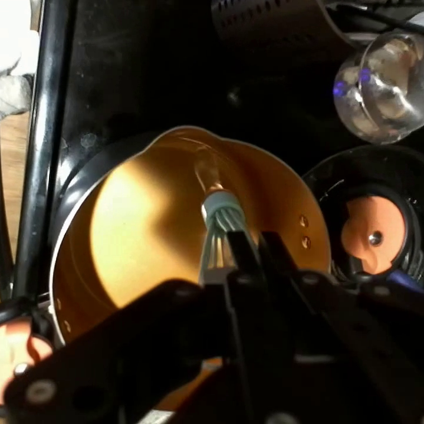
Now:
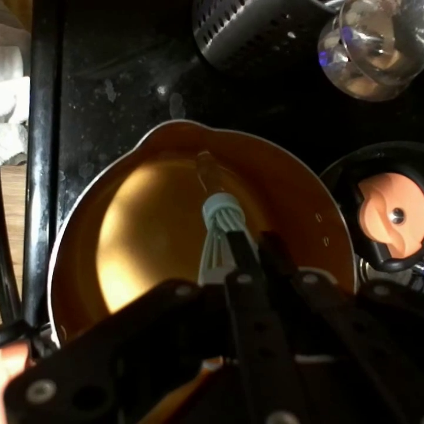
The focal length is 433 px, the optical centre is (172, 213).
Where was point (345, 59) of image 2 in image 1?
[358, 98]
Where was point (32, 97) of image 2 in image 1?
[40, 60]
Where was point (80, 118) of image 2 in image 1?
[87, 87]
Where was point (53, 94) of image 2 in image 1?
[63, 61]
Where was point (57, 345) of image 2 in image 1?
[54, 319]
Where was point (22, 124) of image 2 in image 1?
[25, 76]
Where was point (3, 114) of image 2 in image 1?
[7, 68]
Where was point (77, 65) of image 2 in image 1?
[89, 32]
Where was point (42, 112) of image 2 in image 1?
[50, 80]
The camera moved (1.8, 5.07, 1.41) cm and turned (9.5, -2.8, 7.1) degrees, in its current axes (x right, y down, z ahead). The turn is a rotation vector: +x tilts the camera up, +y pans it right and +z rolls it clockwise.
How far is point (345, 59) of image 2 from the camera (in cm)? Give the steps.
Match in image 1: (358, 98)
Lens distortion: small
Corrected for the turn = (358, 98) rotated by (-9.5, 2.8, -7.1) degrees = (366, 148)
Shift in y = 148 − 59 = 89 px
Pixels from centre = 148 − 213 = -65 px
Depth = (focal length × move down − pixels from centre × move ahead) ÷ shift = (433 × 5.07 − (-65) × 1.41) ÷ 89 = (2195.31 − (-91.65)) ÷ 89 = 2286.96 ÷ 89 = 25.7 cm
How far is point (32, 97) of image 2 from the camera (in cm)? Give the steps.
Match in image 1: (40, 60)
Lens distortion: small
Corrected for the turn = (40, 60) rotated by (-9.5, 2.8, -7.1) degrees = (55, 153)
Shift in y = 153 − 97 = 56 px
Pixels from centre = 153 − 213 = -60 px
Depth = (focal length × move down − pixels from centre × move ahead) ÷ shift = (433 × 5.07 − (-60) × 1.41) ÷ 56 = (2195.31 − (-84.6)) ÷ 56 = 2279.91 ÷ 56 = 40.7 cm
